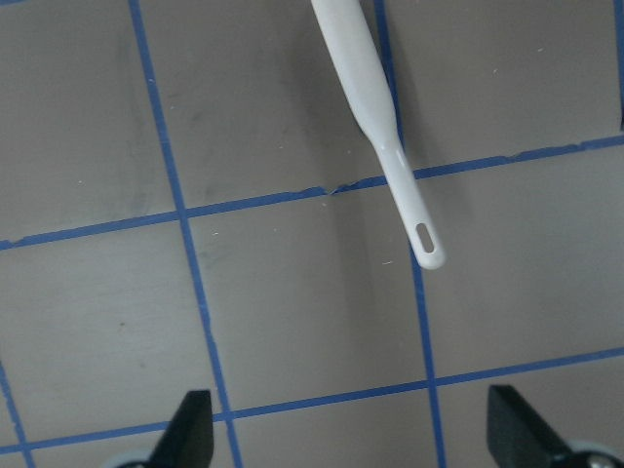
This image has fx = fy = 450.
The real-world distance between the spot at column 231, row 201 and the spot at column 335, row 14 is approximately 209 mm.
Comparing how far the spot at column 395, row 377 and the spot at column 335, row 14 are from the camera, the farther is the spot at column 395, row 377.
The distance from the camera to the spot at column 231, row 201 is 477 mm.
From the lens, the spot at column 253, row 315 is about 501 mm away.
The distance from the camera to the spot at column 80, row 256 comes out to 487 mm.
